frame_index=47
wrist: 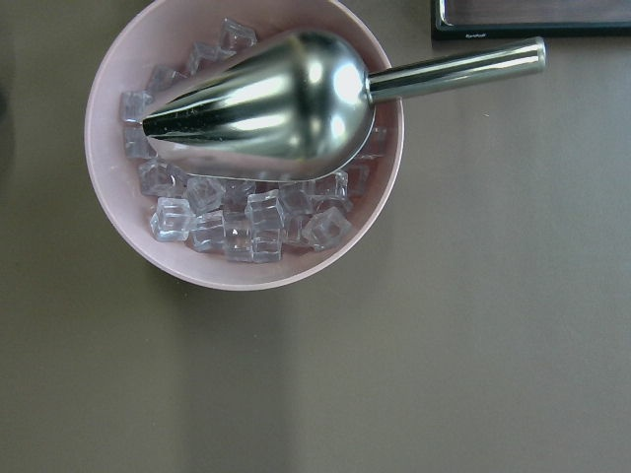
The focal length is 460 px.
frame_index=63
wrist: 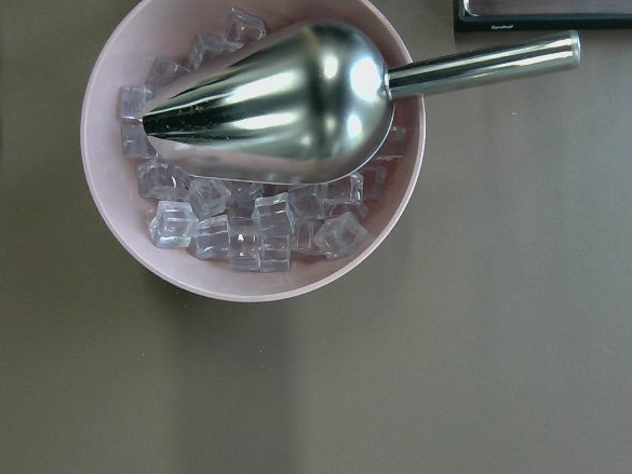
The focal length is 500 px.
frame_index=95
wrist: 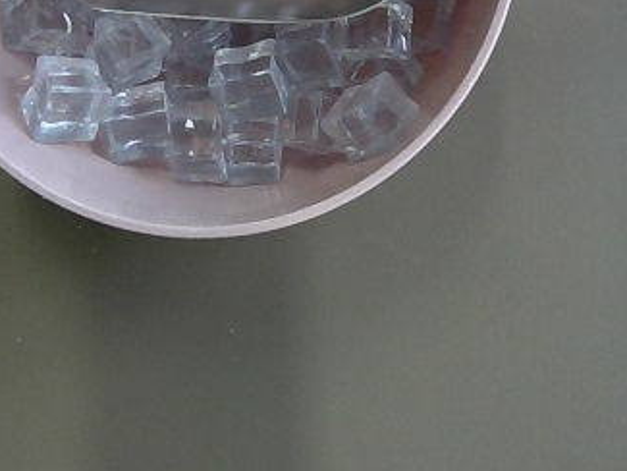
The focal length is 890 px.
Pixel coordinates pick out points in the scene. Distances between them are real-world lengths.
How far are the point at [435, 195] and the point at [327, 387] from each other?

They're about 90 mm apart.

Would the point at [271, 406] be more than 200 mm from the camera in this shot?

yep

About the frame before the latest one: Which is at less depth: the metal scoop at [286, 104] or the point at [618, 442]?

The metal scoop at [286, 104] is closest.

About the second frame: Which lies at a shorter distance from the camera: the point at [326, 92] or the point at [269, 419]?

The closer one is the point at [326, 92].

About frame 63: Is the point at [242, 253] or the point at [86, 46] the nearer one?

That would be the point at [242, 253].

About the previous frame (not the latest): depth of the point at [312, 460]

370 mm from the camera.

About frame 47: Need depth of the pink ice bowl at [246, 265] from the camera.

324 mm.

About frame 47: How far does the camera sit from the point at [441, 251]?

I'd say 369 mm.

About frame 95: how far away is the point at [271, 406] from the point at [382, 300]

Estimated: 64 mm.

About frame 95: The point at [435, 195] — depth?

366 mm or so.

